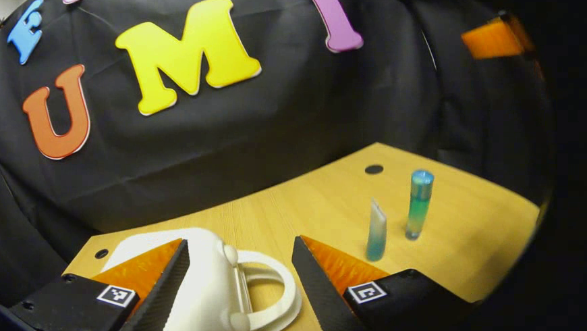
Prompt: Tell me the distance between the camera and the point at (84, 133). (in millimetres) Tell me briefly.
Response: About 394 millimetres from the camera.

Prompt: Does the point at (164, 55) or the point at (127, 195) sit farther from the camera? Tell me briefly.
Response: The point at (127, 195).

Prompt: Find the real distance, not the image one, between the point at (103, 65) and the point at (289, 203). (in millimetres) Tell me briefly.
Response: approx 671 millimetres

